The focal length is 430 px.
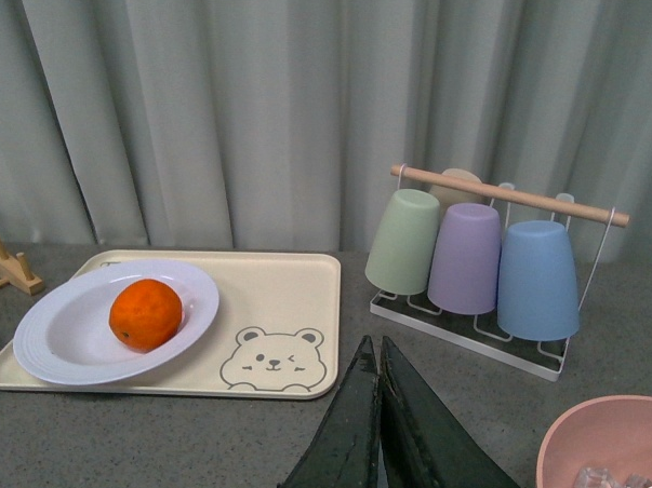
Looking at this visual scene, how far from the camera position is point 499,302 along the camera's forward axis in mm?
459

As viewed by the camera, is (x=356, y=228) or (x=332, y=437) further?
(x=356, y=228)

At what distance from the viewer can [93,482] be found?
1.212 ft

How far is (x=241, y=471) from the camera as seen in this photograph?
0.376 metres

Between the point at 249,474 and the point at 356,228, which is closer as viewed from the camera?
the point at 249,474

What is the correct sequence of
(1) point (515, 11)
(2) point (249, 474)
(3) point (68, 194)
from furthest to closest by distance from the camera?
1. (3) point (68, 194)
2. (1) point (515, 11)
3. (2) point (249, 474)

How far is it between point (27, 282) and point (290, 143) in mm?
419

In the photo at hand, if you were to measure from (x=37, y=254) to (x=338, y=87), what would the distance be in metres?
0.552

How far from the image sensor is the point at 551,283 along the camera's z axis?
1.352 feet

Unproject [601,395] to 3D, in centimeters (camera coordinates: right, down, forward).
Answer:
(29.3, 16.2, 44.9)

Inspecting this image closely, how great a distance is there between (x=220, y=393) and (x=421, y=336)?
9.74 inches

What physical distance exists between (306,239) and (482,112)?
0.321 m

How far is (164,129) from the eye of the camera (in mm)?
596

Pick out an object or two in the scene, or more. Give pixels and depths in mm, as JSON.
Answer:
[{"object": "cup rack", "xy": [513, 192], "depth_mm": 477}, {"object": "pink bowl", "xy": [606, 451], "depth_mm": 335}]

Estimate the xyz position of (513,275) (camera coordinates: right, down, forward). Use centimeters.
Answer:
(18.9, 3.2, 43.2)

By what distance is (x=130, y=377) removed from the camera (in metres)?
0.421

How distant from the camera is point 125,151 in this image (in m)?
0.647

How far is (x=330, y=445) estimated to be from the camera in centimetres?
6.6
